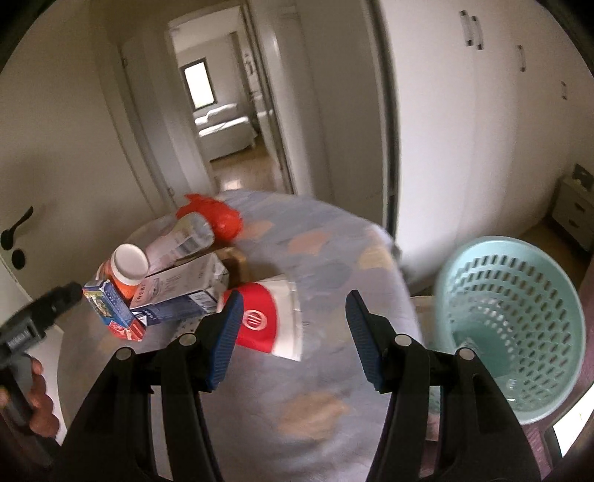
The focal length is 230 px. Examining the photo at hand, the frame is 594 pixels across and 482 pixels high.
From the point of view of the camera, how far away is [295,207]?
36.2 cm

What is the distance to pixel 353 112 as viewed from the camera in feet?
1.972

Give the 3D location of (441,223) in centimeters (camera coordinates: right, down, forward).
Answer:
(50.0, -6.2, 67.9)

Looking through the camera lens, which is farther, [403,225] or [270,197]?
[403,225]

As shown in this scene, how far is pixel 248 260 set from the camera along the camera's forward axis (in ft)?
0.966

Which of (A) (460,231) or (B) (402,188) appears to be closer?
(B) (402,188)

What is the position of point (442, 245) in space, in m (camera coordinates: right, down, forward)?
(0.566, 0.018, 0.759)

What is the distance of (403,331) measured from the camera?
0.602 ft

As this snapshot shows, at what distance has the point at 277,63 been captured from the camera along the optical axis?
74.5 cm

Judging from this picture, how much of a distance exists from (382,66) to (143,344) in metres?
0.662

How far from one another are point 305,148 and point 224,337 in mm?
1039

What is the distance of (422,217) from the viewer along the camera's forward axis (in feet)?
2.069

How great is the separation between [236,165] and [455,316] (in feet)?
10.339

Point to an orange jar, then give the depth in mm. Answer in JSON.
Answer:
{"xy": [126, 270], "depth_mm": 216}

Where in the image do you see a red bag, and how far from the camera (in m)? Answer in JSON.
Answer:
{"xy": [215, 215], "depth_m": 0.310}

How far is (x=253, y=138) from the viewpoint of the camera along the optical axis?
11.235 feet

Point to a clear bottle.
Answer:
(185, 233)

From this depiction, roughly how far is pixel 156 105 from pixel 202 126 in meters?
2.426

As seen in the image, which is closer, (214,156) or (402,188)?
(402,188)

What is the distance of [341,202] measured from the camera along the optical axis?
1084 millimetres

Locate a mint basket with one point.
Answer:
(516, 326)
